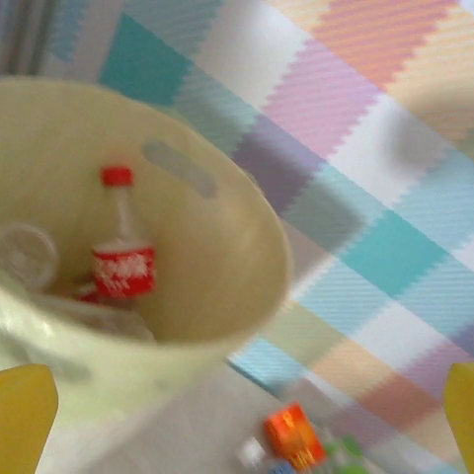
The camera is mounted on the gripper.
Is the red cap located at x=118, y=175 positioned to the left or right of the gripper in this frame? left
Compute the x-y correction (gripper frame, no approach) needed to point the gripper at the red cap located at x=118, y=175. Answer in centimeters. 12.6 left / 4.0 down
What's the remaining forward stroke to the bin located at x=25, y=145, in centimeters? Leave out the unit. 25.8
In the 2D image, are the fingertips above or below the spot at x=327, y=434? Above
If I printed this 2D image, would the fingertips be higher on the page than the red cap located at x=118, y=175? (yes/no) No
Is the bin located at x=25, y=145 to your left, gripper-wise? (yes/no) Yes
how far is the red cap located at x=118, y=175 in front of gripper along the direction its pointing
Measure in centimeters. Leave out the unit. 30.4
